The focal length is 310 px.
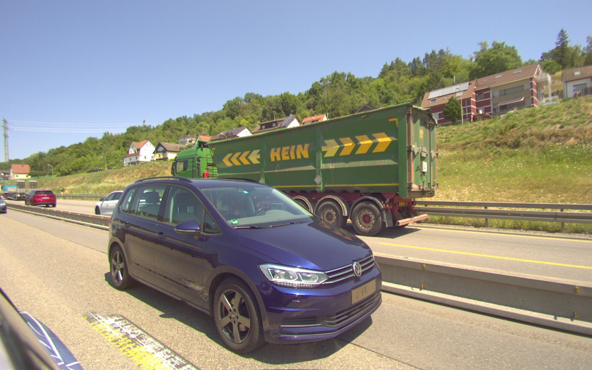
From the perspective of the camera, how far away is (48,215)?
1764 centimetres

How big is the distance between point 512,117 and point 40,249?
42288 mm

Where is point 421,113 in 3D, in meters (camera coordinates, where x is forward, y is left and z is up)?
(8.31, -3.50, 1.84)

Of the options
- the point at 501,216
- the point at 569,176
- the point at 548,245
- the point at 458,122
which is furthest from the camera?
the point at 569,176

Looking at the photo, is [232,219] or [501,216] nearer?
[232,219]

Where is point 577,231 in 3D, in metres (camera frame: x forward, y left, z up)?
(9.34, -8.70, -1.39)

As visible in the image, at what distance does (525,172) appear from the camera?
22.2 meters

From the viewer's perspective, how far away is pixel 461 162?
939 cm

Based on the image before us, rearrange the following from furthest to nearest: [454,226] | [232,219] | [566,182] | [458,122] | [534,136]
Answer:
[534,136], [566,182], [454,226], [458,122], [232,219]

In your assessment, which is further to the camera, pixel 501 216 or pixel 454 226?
pixel 454 226

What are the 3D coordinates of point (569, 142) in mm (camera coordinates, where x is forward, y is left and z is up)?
(25693, -23201, 3383)

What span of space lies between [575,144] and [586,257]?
2546 centimetres

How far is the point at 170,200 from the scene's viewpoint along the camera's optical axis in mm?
3746

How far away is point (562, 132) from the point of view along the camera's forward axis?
26.8m

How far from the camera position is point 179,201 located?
12.2 ft

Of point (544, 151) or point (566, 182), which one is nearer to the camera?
point (566, 182)

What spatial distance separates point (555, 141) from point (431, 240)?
27.2m

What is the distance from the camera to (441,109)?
8112 millimetres

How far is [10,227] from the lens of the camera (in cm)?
1303

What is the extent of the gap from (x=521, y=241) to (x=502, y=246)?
1.06m

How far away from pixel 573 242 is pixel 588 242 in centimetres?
27

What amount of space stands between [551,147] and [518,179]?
819cm

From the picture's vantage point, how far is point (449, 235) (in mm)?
9032
